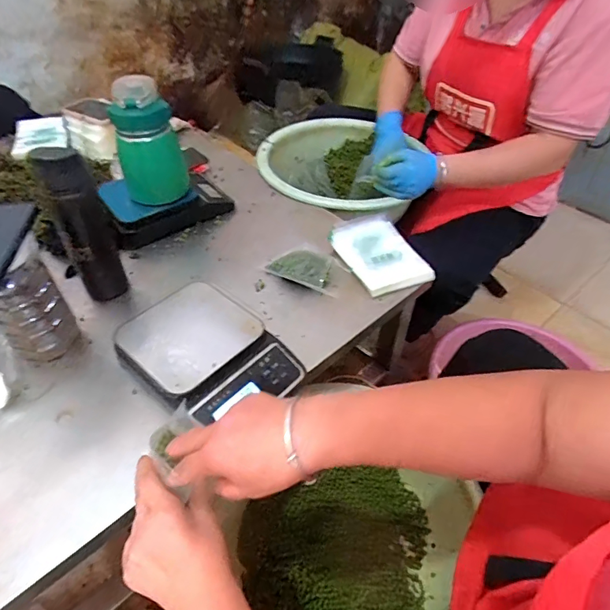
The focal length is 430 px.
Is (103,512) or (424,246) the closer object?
(103,512)

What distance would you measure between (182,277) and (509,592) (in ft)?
1.950

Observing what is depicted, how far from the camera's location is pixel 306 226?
769 millimetres

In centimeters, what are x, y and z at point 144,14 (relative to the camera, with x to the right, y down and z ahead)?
(-68.1, -123.1, 181.5)

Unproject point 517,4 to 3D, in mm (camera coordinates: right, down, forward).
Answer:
(351, -495, 707)

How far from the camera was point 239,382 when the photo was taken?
1.683 ft

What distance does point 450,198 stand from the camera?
33.86 inches

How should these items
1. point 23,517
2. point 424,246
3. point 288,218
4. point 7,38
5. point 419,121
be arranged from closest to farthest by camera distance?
point 23,517, point 288,218, point 424,246, point 419,121, point 7,38

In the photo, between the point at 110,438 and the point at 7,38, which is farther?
the point at 7,38

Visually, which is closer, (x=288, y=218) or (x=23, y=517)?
(x=23, y=517)

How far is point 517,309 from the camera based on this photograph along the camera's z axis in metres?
1.253

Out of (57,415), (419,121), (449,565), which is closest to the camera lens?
(57,415)

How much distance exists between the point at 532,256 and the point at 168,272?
1286 mm

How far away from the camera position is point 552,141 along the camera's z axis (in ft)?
2.552

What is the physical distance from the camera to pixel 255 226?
776 millimetres

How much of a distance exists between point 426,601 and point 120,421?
476 millimetres

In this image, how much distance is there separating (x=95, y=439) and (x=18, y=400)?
12.6 centimetres

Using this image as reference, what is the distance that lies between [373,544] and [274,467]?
413mm

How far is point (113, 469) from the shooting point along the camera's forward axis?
47.4cm

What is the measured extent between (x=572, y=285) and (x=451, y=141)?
826mm

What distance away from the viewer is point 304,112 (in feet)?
6.151

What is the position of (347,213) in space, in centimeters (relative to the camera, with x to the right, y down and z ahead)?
(8.2, -17.7, 83.0)

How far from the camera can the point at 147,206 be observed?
0.769 meters
